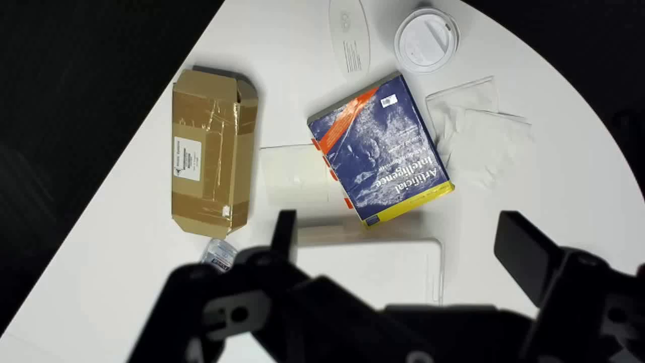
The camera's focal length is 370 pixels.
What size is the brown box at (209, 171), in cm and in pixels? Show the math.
Physical span ≈ 30.5 cm
Endpoints: (204, 235), (217, 74)
Apparent span = √((217 − 204)² + (235 − 74)²) = 162 px
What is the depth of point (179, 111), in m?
0.632
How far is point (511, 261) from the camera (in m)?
0.146
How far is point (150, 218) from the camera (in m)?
0.765
